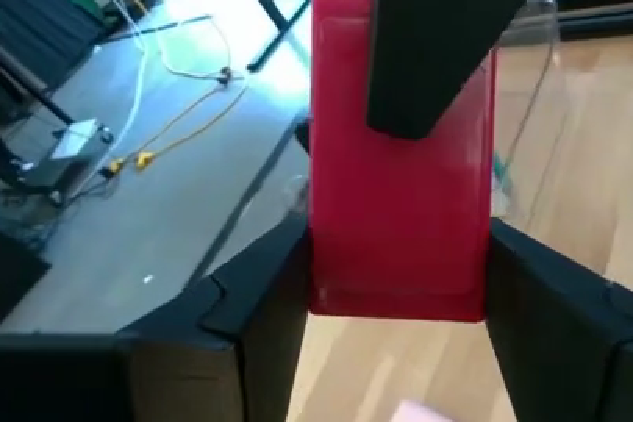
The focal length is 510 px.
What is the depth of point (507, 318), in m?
0.087
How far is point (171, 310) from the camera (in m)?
0.064
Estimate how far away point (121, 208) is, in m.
2.638
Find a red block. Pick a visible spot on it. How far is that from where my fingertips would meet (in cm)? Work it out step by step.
Where the fingertips would meet: pixel (390, 237), depth ~ 11.0 cm
Red block: pixel (399, 199), depth ~ 9.7 cm
Ahead = object depth - fingertip depth = 9.7 - 11.0 = -1.3 cm
Right of the fingertips ~ 0.0 cm
Down from the fingertips ~ -0.9 cm
Straight-line distance = sqrt(ahead**2 + right**2 + down**2) = sqrt((-1.3)**2 + 0.0**2 + (-0.9)**2) = 1.6 cm
